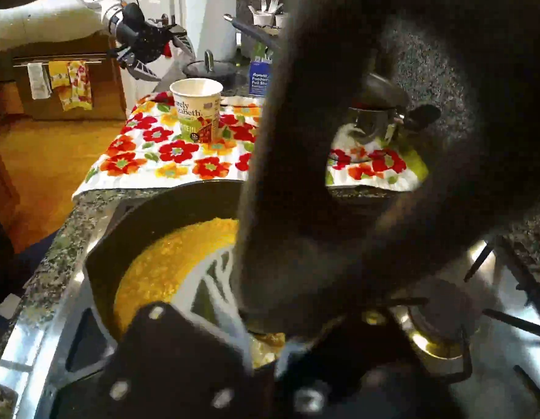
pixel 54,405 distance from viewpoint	18.2 cm
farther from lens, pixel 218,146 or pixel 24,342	pixel 218,146
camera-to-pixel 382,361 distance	6.8 cm
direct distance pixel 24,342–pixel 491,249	50.1 cm
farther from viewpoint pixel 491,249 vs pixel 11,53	pixel 11,53
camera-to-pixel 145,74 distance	51.5 cm
